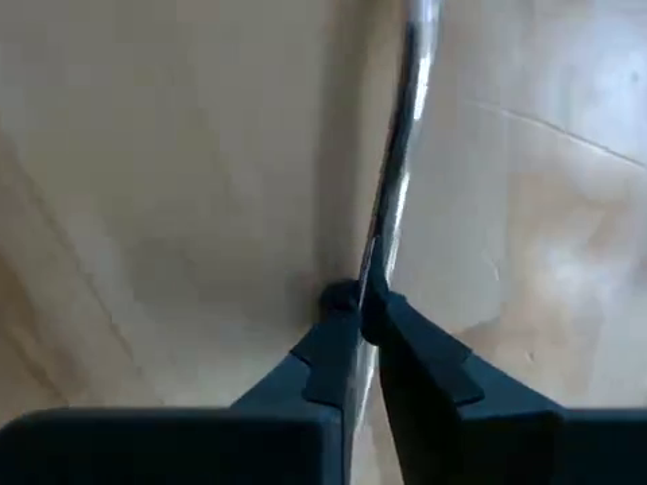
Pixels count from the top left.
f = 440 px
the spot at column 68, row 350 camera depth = 9 cm
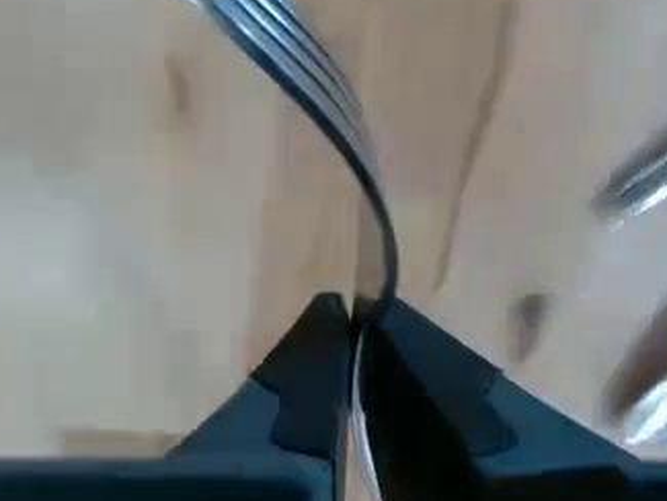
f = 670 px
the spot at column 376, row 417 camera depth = 9 cm
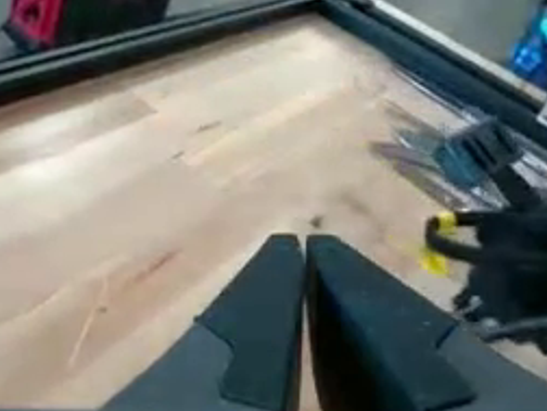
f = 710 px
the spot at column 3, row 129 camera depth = 46 cm
